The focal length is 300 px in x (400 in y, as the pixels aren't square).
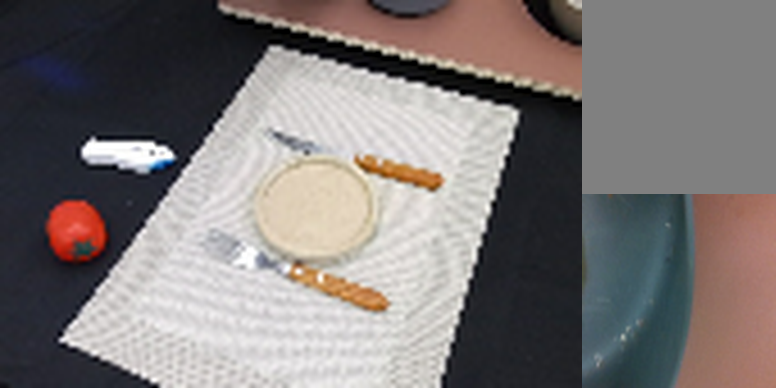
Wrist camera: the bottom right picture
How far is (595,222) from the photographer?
0.12 metres

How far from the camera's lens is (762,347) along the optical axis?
0.13 meters

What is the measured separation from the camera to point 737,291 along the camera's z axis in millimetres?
124

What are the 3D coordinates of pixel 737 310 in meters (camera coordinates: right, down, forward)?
(0.025, 0.006, 0.126)

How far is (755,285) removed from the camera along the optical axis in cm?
12.4

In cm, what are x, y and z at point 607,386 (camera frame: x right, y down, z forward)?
(-2.9, 3.0, 12.1)

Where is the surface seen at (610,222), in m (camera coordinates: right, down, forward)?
(-0.027, -0.020, 0.119)

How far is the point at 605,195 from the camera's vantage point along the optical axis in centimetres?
11.6

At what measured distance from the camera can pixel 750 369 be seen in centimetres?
13.4

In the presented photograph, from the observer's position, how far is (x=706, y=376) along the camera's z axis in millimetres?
135

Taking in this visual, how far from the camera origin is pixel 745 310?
12.7 centimetres

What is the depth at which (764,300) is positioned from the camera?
0.413ft
